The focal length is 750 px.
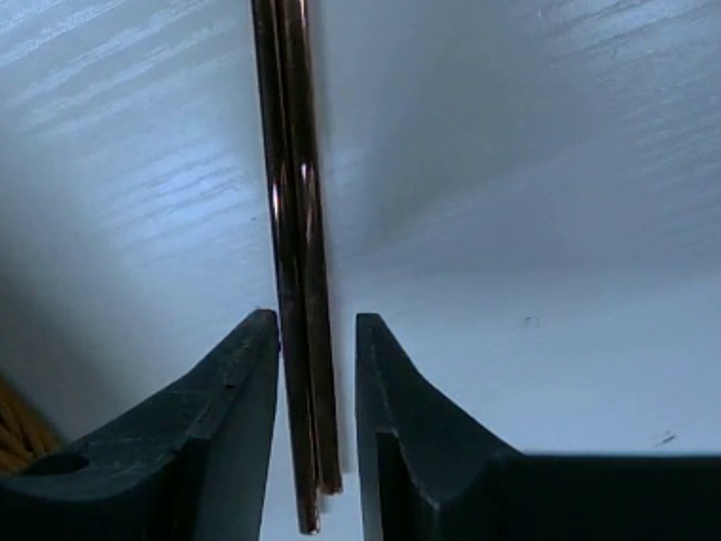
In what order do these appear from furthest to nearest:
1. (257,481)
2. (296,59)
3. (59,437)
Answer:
1. (59,437)
2. (296,59)
3. (257,481)

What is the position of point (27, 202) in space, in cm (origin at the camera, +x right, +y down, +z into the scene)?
(-6.9, -1.4, 15.1)

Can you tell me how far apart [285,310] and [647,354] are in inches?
3.46

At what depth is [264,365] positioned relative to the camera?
0.120 m

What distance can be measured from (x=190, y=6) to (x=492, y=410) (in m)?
0.124

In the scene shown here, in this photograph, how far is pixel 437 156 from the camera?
0.475ft

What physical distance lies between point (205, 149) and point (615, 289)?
0.310ft

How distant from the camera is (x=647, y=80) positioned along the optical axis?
13.5 cm

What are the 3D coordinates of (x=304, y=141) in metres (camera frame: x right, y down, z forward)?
(-0.011, -0.025, 0.141)

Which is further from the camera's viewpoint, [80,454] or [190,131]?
[190,131]

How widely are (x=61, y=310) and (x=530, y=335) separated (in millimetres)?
109

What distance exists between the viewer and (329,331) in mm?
173

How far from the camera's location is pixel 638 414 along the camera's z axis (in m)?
0.196

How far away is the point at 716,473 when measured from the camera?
34 millimetres

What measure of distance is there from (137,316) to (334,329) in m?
0.046

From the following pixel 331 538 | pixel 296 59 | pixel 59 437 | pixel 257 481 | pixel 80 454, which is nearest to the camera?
pixel 80 454

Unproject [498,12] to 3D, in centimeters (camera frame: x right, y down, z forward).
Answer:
(2.4, -4.4, 12.6)

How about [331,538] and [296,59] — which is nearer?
[296,59]

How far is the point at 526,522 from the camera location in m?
0.033

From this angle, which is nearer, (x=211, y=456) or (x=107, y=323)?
(x=211, y=456)

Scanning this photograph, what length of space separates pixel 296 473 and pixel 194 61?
119 mm

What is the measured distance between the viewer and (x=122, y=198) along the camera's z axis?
15.1 centimetres

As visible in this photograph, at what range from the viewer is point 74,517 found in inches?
1.71
